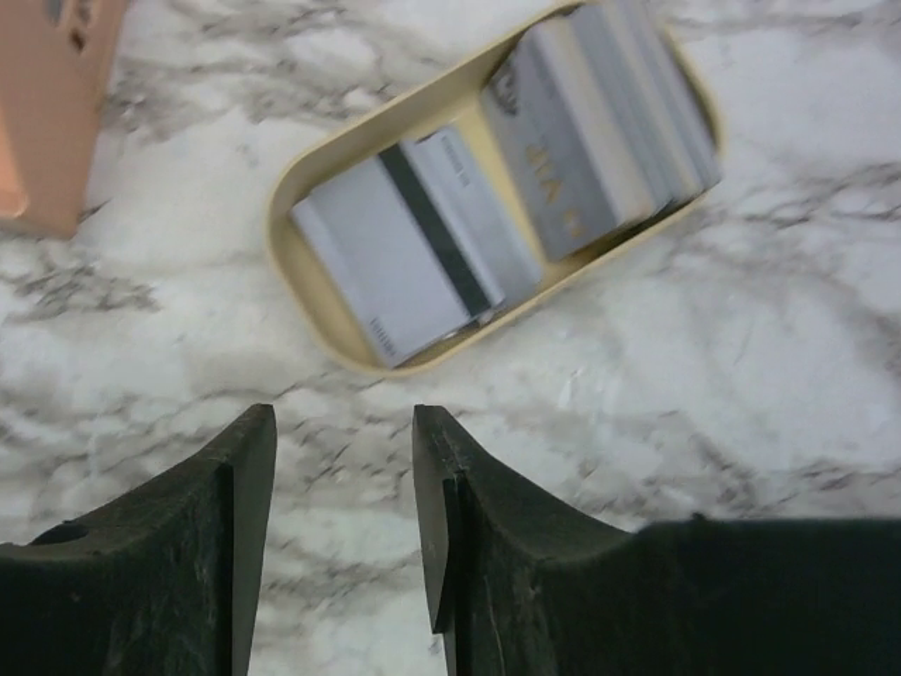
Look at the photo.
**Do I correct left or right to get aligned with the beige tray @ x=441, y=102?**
right

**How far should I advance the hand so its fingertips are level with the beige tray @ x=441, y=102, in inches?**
It's 6.8in.

